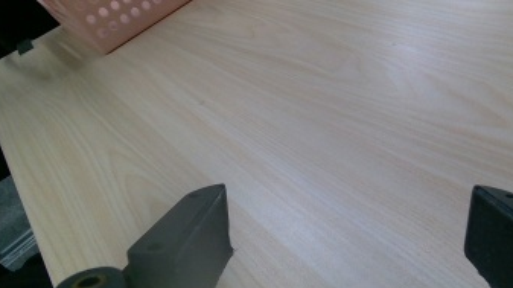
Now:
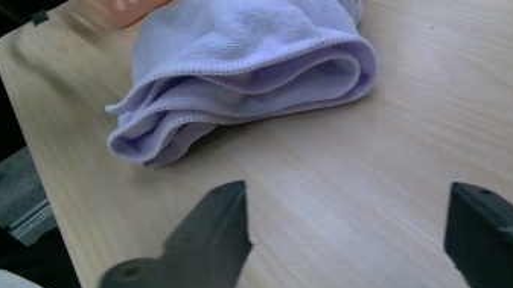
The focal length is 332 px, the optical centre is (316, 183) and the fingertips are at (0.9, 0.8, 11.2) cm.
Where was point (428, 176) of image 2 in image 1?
[388, 185]
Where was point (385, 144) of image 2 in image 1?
[348, 156]
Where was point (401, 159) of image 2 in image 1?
[363, 170]
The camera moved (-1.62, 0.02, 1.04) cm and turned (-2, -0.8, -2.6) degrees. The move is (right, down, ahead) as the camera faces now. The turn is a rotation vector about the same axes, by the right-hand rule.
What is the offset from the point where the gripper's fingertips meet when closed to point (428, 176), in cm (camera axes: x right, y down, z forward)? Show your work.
Match in image 1: (388, 185)
Lens distortion: small
Corrected for the turn = (388, 185) rotated by (2, 0.8, 2.6) degrees = (393, 177)
Shift in x = 393 - 428 = -35 px
Pixels from centre = 393 - 316 = 77 px
Depth = (focal length * move right - pixels from centre * move ahead) / shift = (332 * (-1.62) - 77 * 1.04) / (-35) = (-537.84 - 80.08) / (-35) = -617.92 / (-35) = 17.7 cm
Right of the camera = (x - centre x) * depth / focal length = (428 - 316) * 17.7 / 332 = 6.0 cm
Down from the camera = (y - centre y) * depth / focal length = (176 - 183) * 17.7 / 332 = -0.4 cm
Offset = (right, down, depth) - fingertips = (6.0, -0.4, 17.7) - (0.9, 0.8, 11.2) = (5.1, -1.2, 6.5) cm
Between the fingers? no
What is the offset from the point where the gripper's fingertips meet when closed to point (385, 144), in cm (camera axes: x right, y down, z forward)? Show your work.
Match in image 1: (348, 156)
Lens distortion: small
Corrected for the turn = (348, 156) rotated by (2, 0.8, 2.6) degrees = (354, 146)
Shift in x = 354 - 385 = -31 px
Pixels from centre = 354 - 316 = 38 px
Depth = (focal length * move right - pixels from centre * move ahead) / shift = (332 * (-1.62) - 38 * 1.04) / (-31) = (-537.84 - 39.52) / (-31) = -577.36 / (-31) = 18.6 cm
Right of the camera = (x - centre x) * depth / focal length = (385 - 316) * 18.6 / 332 = 3.9 cm
Down from the camera = (y - centre y) * depth / focal length = (144 - 183) * 18.6 / 332 = -2.2 cm
Offset = (right, down, depth) - fingertips = (3.9, -2.2, 18.6) - (0.9, 0.8, 11.2) = (3.0, -3.0, 7.4) cm
Between the fingers? no
